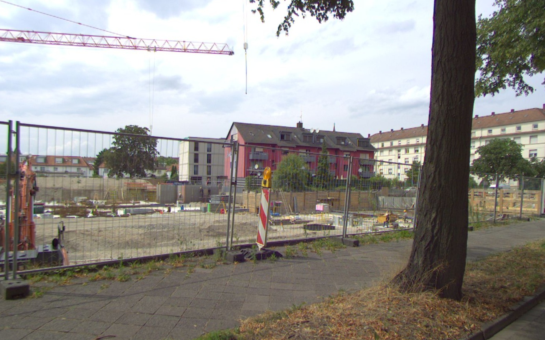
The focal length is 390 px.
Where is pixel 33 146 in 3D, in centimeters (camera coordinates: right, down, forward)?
(-287, -27, 449)

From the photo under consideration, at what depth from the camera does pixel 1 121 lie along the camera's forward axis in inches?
170

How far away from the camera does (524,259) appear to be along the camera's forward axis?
8.21m

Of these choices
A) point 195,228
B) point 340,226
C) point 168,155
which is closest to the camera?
point 168,155

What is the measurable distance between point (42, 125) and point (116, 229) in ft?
82.1

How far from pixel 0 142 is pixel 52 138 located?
1.85 ft

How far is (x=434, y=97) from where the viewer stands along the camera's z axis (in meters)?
5.07

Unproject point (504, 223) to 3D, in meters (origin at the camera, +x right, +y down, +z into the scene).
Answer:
(8.85, 2.02, 15.76)

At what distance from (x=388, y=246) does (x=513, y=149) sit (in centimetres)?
7197

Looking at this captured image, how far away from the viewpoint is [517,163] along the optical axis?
71.9 metres

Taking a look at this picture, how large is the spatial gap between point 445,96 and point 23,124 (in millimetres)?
5085

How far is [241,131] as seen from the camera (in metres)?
78.3

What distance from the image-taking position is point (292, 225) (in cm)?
4226

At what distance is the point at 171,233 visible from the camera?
29528 mm

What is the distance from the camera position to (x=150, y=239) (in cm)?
2709

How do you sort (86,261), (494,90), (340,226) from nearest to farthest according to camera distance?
(494,90), (86,261), (340,226)

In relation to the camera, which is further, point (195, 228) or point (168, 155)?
point (195, 228)

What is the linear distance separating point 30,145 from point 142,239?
917 inches

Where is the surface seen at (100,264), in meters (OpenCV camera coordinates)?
(-9.15, 4.84, 19.92)

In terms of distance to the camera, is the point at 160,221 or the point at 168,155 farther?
the point at 160,221

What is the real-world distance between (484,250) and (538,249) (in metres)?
1.45

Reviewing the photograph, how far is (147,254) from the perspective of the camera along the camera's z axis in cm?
2314

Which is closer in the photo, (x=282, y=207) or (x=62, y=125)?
(x=62, y=125)
